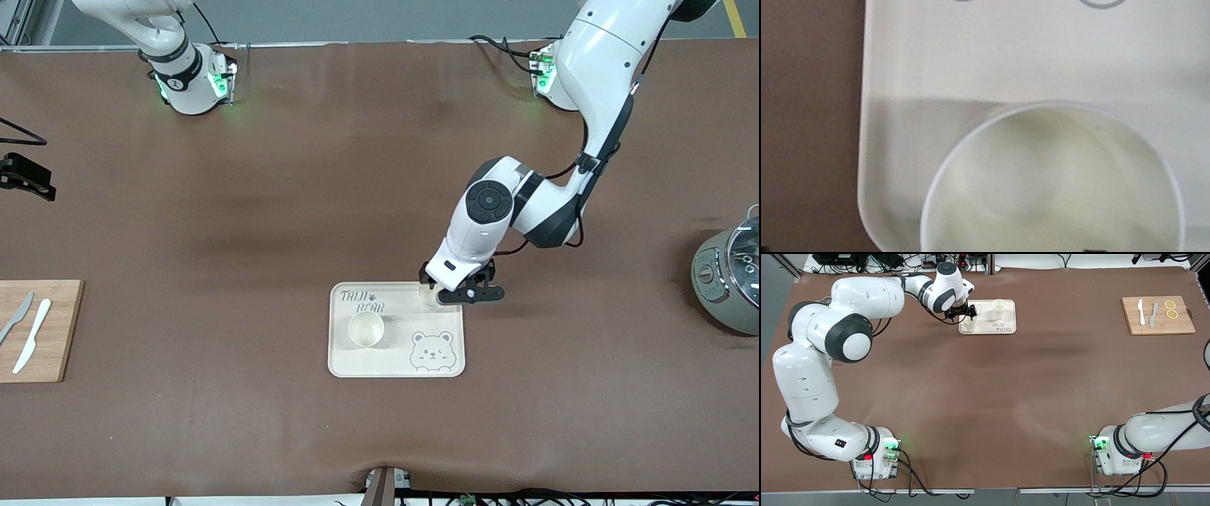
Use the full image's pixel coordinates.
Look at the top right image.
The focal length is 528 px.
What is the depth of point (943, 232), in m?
0.175
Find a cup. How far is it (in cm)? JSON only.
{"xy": [1050, 223], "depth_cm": 23.3}
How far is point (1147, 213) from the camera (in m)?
0.171
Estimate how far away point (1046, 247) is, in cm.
21.9
